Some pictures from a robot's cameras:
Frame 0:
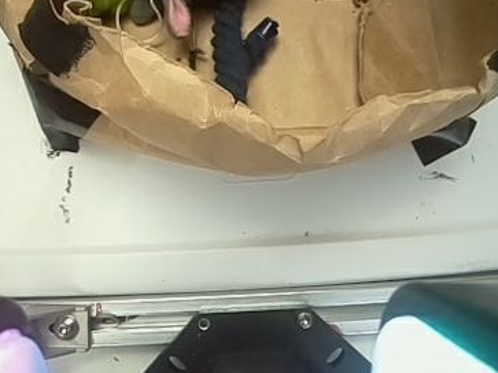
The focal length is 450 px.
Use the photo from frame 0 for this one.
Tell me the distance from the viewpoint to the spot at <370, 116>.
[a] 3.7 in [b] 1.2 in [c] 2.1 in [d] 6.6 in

d

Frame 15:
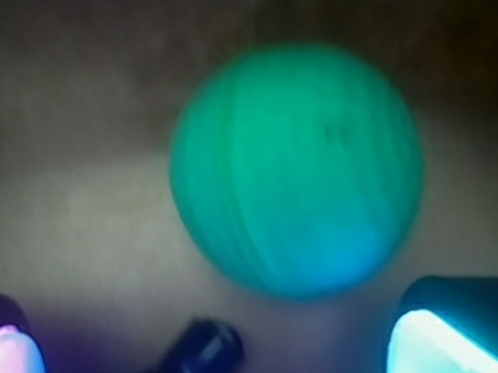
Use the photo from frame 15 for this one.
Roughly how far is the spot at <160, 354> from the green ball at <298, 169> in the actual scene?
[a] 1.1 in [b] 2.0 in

b

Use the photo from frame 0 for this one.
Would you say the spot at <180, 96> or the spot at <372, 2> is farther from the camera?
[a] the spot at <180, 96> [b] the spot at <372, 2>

b

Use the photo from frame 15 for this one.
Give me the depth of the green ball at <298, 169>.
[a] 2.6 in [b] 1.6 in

a

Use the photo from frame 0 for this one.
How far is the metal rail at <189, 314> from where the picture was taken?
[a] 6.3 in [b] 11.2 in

b

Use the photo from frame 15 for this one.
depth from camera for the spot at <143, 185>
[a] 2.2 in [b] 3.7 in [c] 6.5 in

b

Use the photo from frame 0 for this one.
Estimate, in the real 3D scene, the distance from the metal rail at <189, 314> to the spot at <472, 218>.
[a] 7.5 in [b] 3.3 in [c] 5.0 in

a

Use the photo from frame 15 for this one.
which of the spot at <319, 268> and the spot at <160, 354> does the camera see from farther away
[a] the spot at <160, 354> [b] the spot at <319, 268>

a

